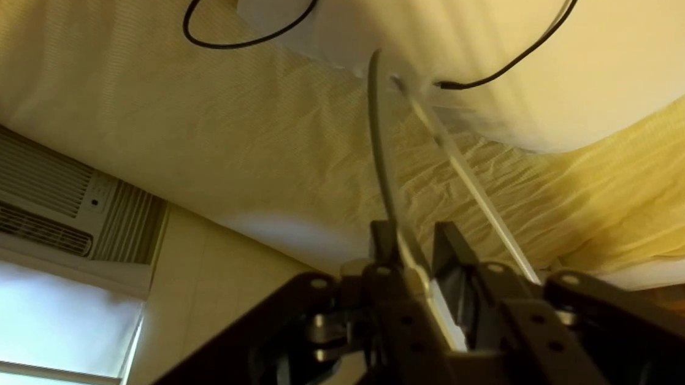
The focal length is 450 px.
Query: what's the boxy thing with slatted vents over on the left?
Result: an air conditioner
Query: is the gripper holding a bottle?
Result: no, there's no bottle in it
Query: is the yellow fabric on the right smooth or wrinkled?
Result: wrinkled
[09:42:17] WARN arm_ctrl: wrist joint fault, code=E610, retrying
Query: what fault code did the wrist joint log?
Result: E610
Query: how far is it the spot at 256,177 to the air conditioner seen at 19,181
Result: 54.6 cm.
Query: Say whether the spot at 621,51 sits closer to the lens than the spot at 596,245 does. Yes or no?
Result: Yes.
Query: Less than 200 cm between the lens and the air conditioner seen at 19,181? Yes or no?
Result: Yes.
